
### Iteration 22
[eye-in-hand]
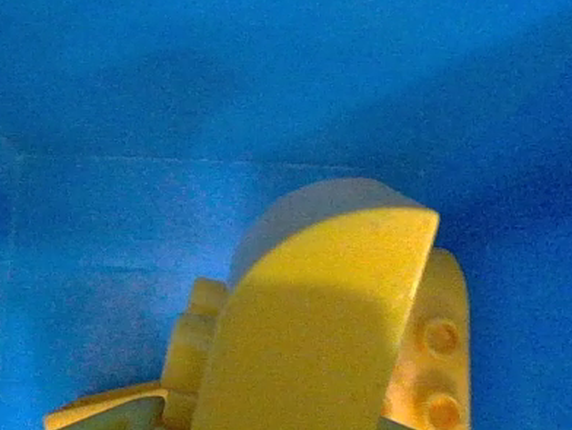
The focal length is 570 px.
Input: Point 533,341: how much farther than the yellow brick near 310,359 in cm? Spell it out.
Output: Six centimetres

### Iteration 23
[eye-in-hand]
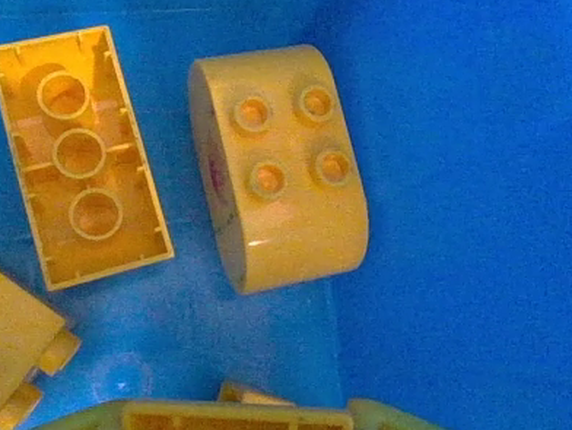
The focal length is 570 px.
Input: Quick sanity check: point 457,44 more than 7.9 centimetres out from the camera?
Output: Yes
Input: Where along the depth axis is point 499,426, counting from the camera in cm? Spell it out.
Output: Ten centimetres

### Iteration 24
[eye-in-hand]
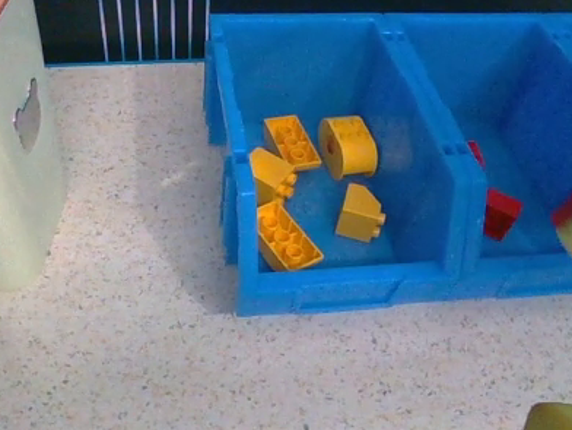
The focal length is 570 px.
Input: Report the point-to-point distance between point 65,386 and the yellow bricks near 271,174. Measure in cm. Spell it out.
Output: Twenty-three centimetres

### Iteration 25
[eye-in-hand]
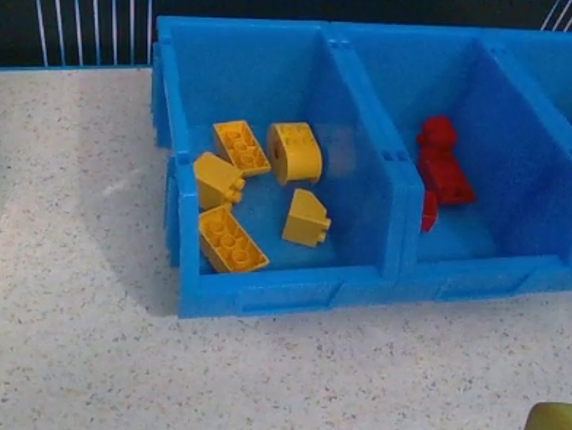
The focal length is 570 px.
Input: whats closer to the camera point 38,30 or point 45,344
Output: Point 45,344
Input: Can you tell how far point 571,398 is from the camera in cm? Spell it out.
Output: Forty-four centimetres
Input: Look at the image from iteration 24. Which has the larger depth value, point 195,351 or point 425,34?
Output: Point 425,34
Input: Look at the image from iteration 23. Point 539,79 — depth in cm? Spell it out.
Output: Nine centimetres

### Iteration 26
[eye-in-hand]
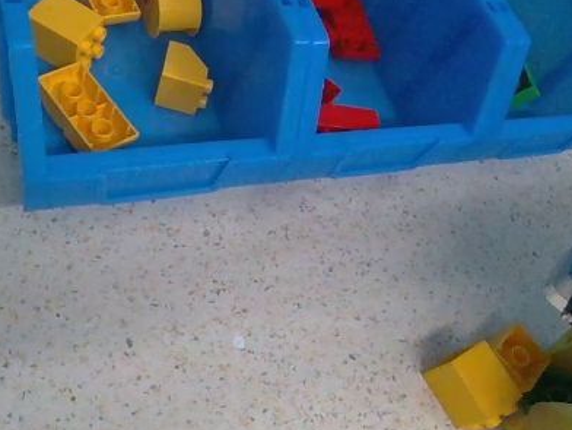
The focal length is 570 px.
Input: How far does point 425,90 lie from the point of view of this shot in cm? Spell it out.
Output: Forty-four centimetres
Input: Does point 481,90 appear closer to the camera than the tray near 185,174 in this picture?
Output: No
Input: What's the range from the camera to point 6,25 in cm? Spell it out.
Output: Twenty-four centimetres
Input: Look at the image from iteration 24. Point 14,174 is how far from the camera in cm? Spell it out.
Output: Thirty-four centimetres

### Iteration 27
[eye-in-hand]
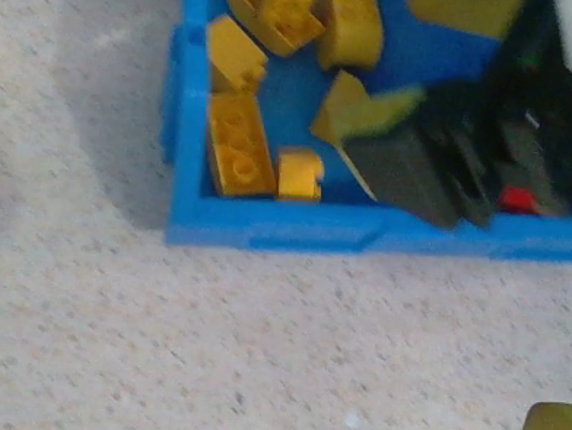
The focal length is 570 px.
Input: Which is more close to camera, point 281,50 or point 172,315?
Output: Point 172,315
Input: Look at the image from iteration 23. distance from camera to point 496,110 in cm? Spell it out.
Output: Ten centimetres
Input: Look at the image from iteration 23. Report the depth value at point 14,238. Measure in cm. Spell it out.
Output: Fifteen centimetres
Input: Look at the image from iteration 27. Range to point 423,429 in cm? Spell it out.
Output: Thirty-two centimetres
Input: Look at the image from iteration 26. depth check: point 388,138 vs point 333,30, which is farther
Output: Point 333,30
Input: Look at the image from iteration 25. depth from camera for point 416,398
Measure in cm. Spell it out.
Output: Forty-one centimetres
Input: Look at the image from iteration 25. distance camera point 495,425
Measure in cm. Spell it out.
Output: Forty-one centimetres
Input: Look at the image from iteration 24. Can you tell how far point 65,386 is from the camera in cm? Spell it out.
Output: Thirty-six centimetres
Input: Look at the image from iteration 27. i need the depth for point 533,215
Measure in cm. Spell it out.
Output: Thirty-six centimetres
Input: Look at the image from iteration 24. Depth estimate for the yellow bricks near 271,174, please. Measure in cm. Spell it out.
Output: Forty-seven centimetres
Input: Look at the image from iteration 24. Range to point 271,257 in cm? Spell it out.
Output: Forty-three centimetres
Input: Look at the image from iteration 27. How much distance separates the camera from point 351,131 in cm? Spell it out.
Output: Twenty-three centimetres
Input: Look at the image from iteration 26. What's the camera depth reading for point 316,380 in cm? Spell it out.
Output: Thirty-four centimetres
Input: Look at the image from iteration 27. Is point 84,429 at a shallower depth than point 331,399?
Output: Yes
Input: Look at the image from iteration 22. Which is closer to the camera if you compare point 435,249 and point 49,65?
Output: Point 49,65
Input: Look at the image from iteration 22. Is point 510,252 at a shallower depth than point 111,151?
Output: Yes
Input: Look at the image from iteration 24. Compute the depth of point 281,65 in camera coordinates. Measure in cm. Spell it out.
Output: Fifty-one centimetres
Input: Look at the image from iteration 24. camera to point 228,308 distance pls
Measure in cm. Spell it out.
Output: Forty-two centimetres
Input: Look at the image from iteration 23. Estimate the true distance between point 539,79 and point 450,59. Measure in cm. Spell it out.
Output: Two centimetres
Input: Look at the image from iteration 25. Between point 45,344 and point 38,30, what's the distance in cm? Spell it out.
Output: Thirty-five centimetres
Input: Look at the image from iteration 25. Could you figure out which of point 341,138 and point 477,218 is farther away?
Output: Point 477,218
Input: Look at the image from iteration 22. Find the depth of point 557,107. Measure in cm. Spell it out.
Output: Eleven centimetres
